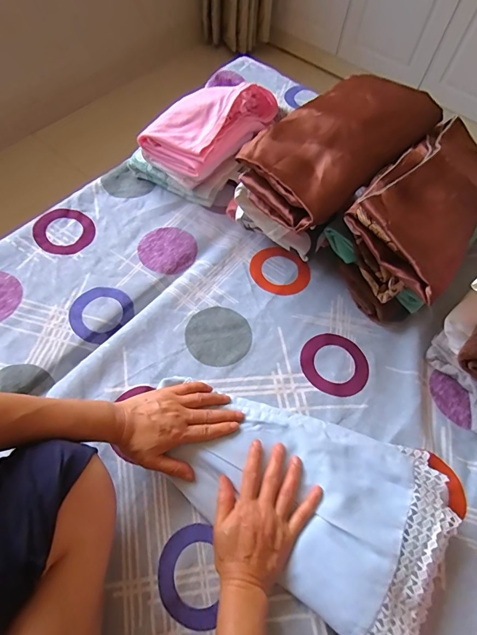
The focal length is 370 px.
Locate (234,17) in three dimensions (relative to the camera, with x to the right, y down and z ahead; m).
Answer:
(-0.016, -1.181, 1.438)

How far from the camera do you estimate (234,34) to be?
57.95 inches

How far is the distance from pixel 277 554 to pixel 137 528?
0.159m

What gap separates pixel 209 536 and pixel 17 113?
4.647 feet

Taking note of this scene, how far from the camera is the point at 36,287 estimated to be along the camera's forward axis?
548 millimetres

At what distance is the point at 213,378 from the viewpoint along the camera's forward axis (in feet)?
1.639

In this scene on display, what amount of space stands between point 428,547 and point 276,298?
1.163 feet

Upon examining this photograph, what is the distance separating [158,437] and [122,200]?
42.7 centimetres

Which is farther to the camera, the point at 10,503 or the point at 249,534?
the point at 249,534

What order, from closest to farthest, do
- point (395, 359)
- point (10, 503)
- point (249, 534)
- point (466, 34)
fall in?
1. point (10, 503)
2. point (249, 534)
3. point (395, 359)
4. point (466, 34)

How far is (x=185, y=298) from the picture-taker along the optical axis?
549 mm

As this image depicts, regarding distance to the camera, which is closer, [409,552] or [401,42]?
[409,552]

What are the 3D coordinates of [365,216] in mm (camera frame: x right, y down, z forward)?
(149, -119, 429)

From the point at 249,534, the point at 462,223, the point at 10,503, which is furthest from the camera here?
the point at 462,223

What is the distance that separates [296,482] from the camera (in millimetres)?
419

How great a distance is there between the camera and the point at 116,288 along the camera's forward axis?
0.555 metres

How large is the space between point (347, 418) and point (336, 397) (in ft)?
0.101

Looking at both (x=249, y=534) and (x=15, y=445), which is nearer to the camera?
(x=15, y=445)

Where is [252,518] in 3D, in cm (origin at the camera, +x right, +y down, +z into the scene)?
(1.5, 21.4, 38.8)

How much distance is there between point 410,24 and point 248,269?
1.210 m

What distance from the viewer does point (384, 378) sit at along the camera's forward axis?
50.5 cm

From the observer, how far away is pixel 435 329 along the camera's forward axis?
53.0 cm

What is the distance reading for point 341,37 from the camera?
54.06 inches
